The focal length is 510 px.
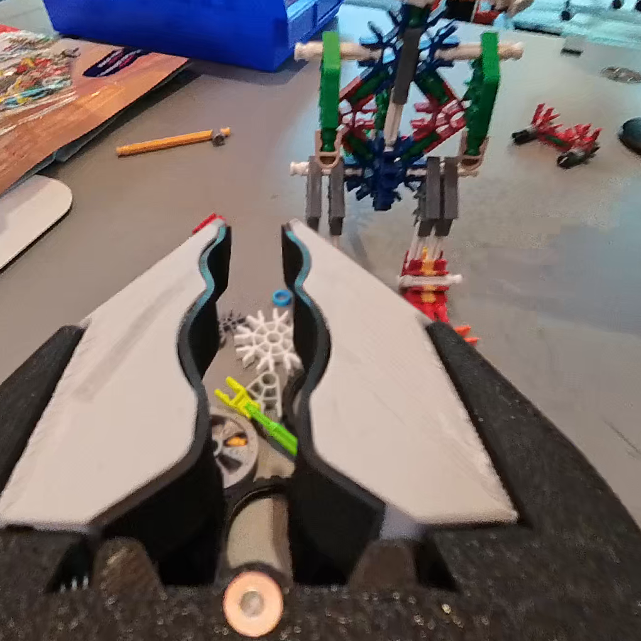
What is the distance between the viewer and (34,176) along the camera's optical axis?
0.320 metres

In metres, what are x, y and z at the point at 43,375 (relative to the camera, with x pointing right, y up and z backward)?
(-0.046, -0.009, -0.080)

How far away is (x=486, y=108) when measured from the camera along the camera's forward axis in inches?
7.76

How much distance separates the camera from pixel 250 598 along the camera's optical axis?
0.055m

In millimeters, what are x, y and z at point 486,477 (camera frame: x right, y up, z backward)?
(21, -20, -73)

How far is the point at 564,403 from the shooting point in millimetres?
243

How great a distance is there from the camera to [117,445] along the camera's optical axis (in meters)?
0.071

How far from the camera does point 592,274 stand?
30.1 centimetres

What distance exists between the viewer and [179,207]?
0.314 m

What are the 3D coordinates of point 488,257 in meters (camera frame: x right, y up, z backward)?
(0.094, 0.039, -0.304)

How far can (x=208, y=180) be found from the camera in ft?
1.103

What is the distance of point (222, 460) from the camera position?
0.672 feet
